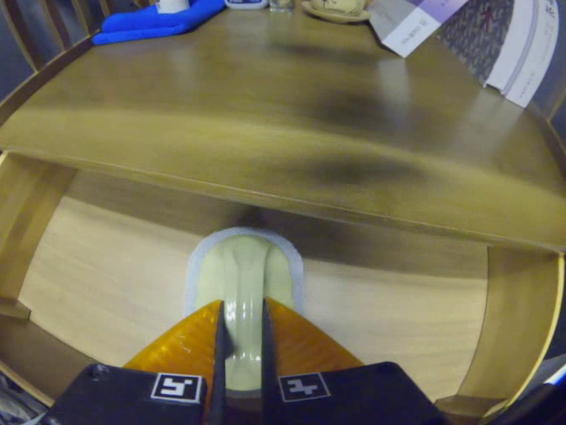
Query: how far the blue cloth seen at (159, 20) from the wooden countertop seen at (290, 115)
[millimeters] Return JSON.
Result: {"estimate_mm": 232}
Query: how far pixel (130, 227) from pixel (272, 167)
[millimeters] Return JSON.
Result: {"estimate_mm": 168}
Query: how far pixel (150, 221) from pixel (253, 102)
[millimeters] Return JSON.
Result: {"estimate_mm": 155}
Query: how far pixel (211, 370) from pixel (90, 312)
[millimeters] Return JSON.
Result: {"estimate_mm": 175}
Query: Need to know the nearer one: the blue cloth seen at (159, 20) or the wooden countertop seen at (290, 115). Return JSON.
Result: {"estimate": "wooden countertop"}
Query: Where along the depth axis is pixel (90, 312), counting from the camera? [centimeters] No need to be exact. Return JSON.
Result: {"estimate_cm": 18}
